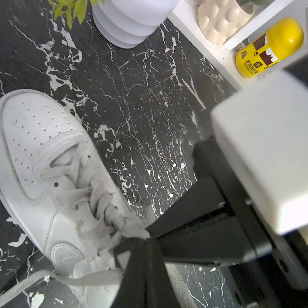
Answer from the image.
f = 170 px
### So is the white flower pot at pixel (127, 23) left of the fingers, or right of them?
left

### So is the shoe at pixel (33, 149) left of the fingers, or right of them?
left

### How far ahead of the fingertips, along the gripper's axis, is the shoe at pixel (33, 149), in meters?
0.074

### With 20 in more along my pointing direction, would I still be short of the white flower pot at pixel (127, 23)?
nope

